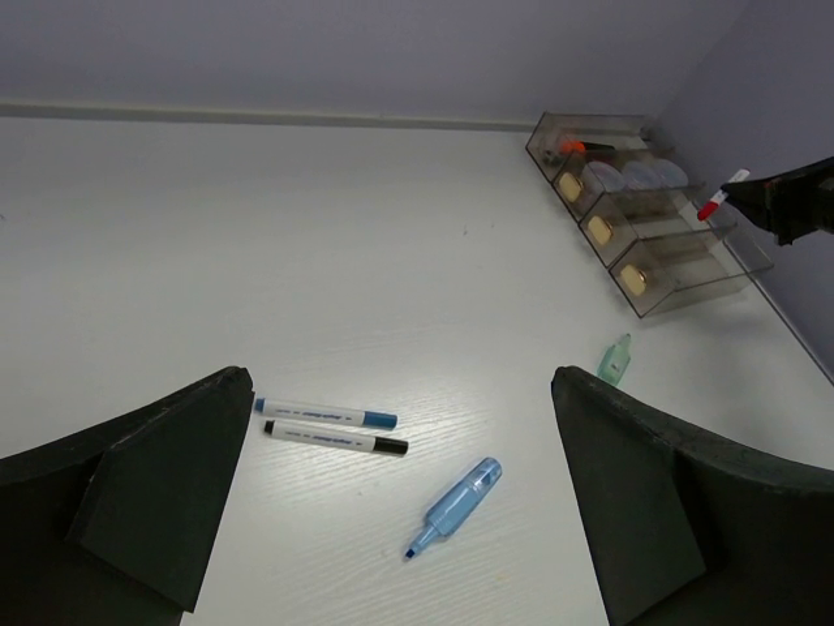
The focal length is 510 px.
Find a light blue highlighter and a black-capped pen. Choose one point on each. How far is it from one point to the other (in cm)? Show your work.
Light blue highlighter: at (456, 501), depth ≈ 42.2 cm
Black-capped pen: at (336, 437), depth ≈ 42.9 cm
Offset in the image plane ≈ 11.3 cm
Depth offset = 42.9 − 42.2 = 0.7 cm
Total distance = √(offset in the image plane² + depth offset²) = √(11.3² + 0.7²) = 11.3 cm
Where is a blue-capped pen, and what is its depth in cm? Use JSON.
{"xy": [327, 412], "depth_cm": 43.9}
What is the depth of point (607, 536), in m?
0.109
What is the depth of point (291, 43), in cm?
59.0
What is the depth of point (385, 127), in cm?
68.8
